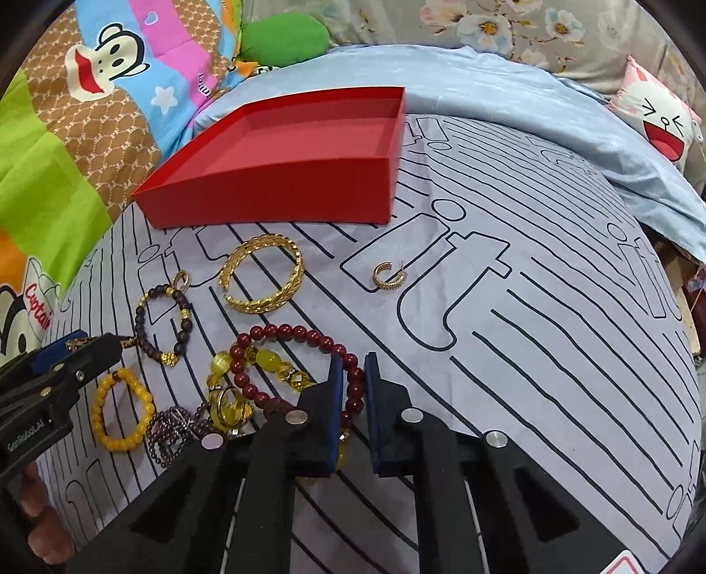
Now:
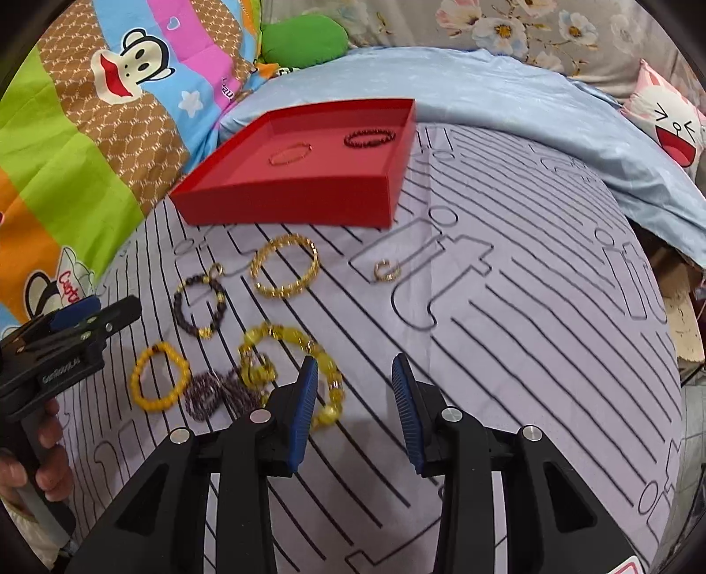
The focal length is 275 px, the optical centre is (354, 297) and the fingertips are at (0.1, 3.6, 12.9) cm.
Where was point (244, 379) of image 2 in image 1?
[213, 419]
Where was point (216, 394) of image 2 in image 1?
[183, 438]
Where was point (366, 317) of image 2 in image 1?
[365, 335]
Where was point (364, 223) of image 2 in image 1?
[356, 217]
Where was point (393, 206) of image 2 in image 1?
[391, 197]
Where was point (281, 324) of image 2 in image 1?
[256, 347]
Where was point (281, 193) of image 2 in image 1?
[257, 183]
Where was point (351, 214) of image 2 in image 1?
[343, 205]
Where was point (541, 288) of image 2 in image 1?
[567, 290]
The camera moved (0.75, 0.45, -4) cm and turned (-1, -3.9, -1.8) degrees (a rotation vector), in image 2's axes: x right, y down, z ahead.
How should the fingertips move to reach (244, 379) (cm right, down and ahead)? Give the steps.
Same point in image 1: (213, 419)
Lens distortion: too large to triangulate
Depth ~ 15.8 cm
Right of the camera ~ -6.9 cm
Down from the camera ~ 5.2 cm
Offset = (right, down, depth) - fingertips = (-6.9, 5.2, 15.8) - (0.1, 3.6, 12.9) = (-7.0, 1.6, 2.9) cm
Between the fingers? no
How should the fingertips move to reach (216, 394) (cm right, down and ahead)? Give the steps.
Same point in image 1: (183, 438)
Lens distortion: too large to triangulate
Depth ~ 15.3 cm
Right of the camera ~ -8.8 cm
Down from the camera ~ 6.3 cm
Offset = (right, down, depth) - fingertips = (-8.8, 6.3, 15.3) - (0.1, 3.6, 12.9) = (-8.9, 2.7, 2.4) cm
Between the fingers? no
